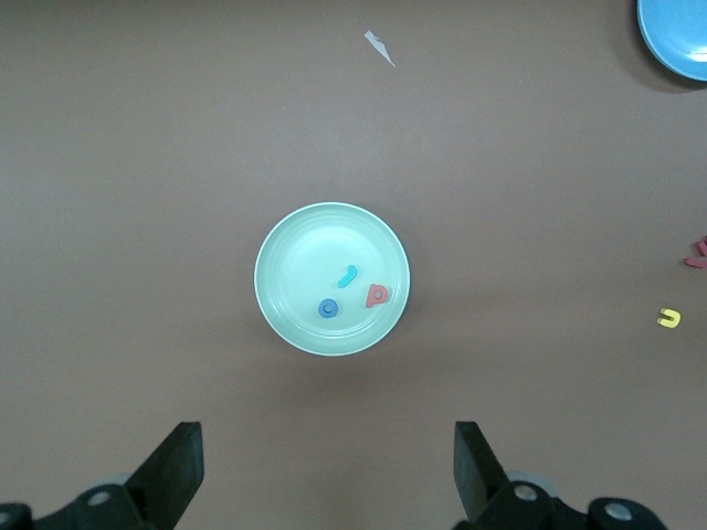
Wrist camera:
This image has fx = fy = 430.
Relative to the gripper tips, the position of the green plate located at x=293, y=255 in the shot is higher.
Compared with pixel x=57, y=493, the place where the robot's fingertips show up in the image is higher.
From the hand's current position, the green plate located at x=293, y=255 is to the left.
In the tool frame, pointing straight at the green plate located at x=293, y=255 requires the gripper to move up.
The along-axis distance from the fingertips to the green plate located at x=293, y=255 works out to 40.3 centimetres.
